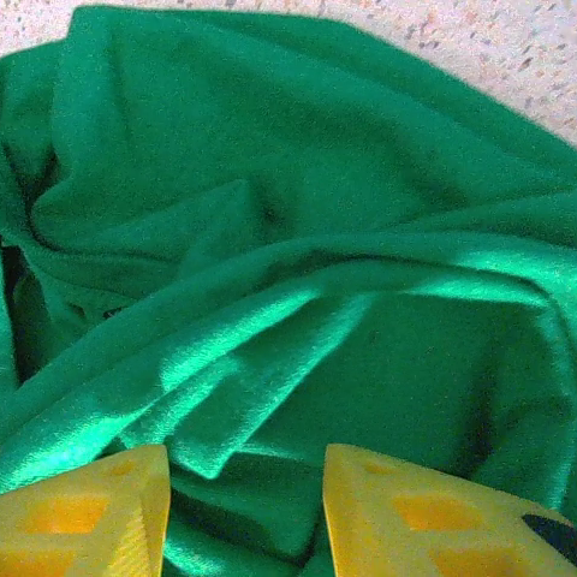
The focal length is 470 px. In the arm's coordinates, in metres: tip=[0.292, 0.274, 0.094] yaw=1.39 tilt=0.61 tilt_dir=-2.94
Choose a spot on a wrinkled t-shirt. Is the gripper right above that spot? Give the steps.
Wrinkled t-shirt: pixel (309, 241)
Where the gripper would land: (273, 439)
Error right in the picture: about 0.013 m
Error up in the picture: about 0.047 m
Picture right, in the arm's axes = (cos(yaw), sin(yaw)) = (cos(1.39), sin(1.39)) = (0.180, 0.984)
Picture up, in the arm's axes = (-sin(yaw), cos(yaw)) = (-0.984, 0.180)
Move = error right * picture right + error up * picture up = 0.013 * (0.180, 0.984) + 0.047 * (-0.984, 0.180) = (-0.044, 0.021) m
Goal = tip + move = (0.292, 0.274) + (-0.044, 0.021) = (0.248, 0.295) m
Distance to move = sqrt((-0.044)^2 + 0.021^2) = 0.049 m
Lined up (within 0.02 m)? 0.049 >= 0.02, so no
